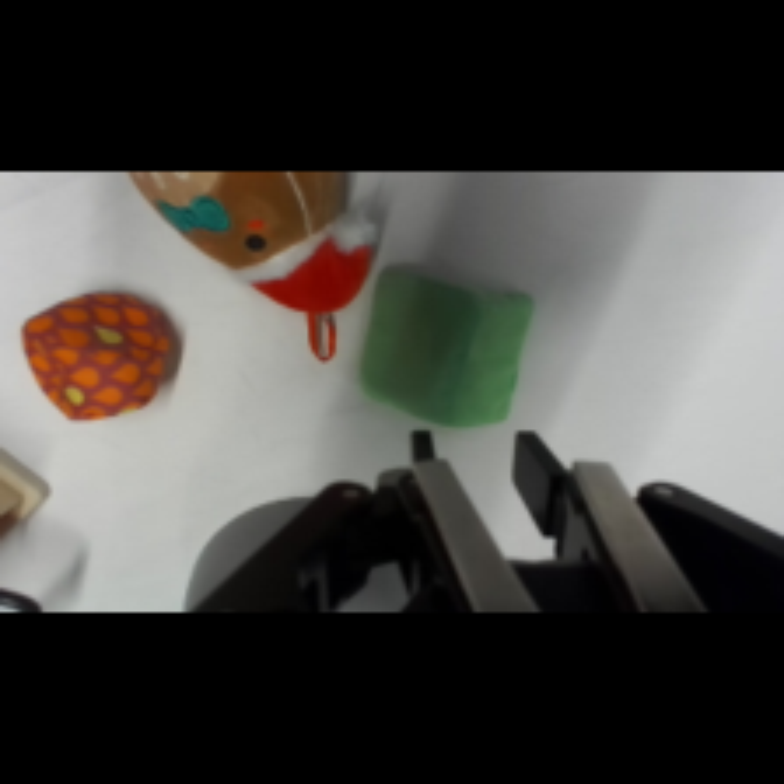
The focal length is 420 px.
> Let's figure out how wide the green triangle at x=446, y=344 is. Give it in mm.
About 93 mm.
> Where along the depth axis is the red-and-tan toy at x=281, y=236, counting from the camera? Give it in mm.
About 190 mm.
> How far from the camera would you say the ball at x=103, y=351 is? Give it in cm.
About 21.3 cm.
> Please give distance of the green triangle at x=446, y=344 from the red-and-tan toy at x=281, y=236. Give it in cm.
About 9.9 cm.
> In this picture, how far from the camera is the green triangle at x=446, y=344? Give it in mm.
About 230 mm.
